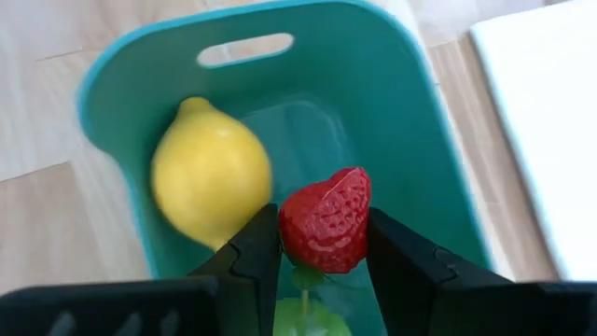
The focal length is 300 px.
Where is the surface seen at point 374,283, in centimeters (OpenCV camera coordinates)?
(2.2, 3.4, 9.2)

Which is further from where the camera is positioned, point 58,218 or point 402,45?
point 58,218

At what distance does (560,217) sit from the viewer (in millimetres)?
161

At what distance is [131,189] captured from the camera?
0.317 ft

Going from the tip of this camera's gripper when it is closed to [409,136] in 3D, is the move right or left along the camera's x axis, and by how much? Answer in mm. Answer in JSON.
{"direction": "right", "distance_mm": 31}

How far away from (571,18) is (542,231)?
128 millimetres

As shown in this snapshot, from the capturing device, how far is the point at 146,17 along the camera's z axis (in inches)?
5.51

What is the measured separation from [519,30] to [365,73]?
0.395 ft

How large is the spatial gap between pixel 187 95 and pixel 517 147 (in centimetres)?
17.0

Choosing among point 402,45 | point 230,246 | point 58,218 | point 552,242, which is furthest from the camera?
point 552,242

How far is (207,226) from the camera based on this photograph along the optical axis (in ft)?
0.337

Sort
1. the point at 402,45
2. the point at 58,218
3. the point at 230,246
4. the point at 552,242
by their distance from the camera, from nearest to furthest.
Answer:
the point at 230,246, the point at 402,45, the point at 58,218, the point at 552,242

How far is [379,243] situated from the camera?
8.7 centimetres

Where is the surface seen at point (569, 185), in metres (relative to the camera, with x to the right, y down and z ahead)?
(0.148, 0.008, 0.165)

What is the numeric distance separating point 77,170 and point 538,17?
25.5 centimetres

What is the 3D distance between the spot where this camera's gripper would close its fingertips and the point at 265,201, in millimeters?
25

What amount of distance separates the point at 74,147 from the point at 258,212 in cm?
9.2

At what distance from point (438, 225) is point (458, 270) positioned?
54mm

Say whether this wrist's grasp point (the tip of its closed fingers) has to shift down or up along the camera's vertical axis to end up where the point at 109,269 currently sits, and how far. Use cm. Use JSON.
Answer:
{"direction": "down", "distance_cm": 2.3}

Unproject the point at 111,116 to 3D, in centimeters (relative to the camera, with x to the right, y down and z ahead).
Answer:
(-5.6, -1.6, 8.8)

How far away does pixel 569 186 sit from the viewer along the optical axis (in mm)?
165

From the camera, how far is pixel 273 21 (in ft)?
0.315

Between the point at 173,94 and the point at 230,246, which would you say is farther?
the point at 173,94

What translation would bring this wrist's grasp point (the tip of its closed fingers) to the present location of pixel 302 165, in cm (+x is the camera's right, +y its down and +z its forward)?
(-0.9, -2.2, 3.3)

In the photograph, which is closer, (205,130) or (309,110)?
(205,130)

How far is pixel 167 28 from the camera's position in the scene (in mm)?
82

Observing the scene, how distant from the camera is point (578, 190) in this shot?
16.5 centimetres
